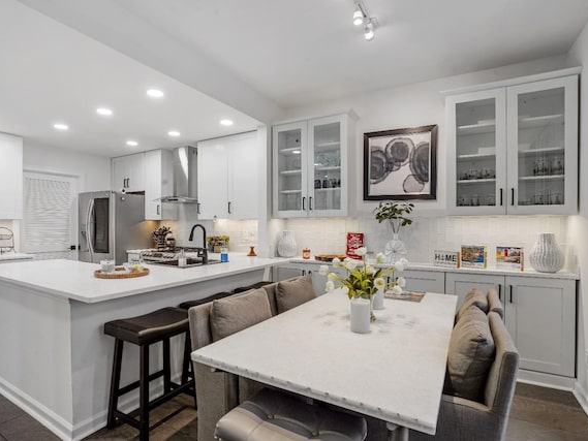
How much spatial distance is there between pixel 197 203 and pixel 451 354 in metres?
4.09

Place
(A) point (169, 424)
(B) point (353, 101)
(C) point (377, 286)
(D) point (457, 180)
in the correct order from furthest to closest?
1. (B) point (353, 101)
2. (D) point (457, 180)
3. (A) point (169, 424)
4. (C) point (377, 286)

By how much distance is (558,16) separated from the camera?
267 cm

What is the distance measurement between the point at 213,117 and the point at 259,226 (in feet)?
4.71

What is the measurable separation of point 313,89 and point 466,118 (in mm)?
1651

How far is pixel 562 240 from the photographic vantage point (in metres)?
3.29

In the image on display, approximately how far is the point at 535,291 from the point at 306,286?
2002 mm

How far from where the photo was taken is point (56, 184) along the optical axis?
5.28m

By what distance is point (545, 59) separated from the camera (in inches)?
131

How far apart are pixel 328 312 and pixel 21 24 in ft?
8.71

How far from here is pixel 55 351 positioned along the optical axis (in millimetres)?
2112

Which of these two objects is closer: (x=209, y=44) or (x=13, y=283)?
(x=13, y=283)

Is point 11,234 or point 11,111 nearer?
point 11,111

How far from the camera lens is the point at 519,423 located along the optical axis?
2.40m

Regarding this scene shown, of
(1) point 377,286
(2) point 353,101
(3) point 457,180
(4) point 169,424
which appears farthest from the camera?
(2) point 353,101

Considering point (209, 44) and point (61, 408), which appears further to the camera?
point (209, 44)

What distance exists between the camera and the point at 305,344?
1622mm

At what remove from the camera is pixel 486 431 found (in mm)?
1319

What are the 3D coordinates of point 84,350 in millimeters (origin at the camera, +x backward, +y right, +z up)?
(-2075, -1319, -817)

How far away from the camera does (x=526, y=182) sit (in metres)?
3.18

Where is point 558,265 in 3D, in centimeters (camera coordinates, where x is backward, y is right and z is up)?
(-303, 227, -39)

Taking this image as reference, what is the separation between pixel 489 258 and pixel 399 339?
2374 mm

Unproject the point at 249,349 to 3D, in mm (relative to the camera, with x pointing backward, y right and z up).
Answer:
(-1556, -207, -594)
